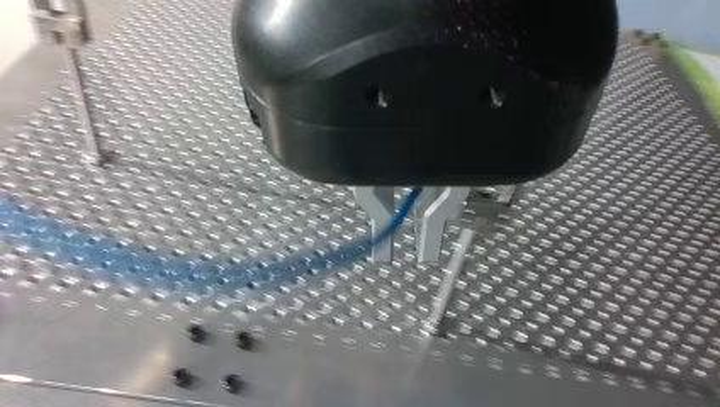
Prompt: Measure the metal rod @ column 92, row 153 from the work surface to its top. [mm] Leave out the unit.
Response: 99

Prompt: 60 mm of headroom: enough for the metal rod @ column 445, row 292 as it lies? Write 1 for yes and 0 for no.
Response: 0

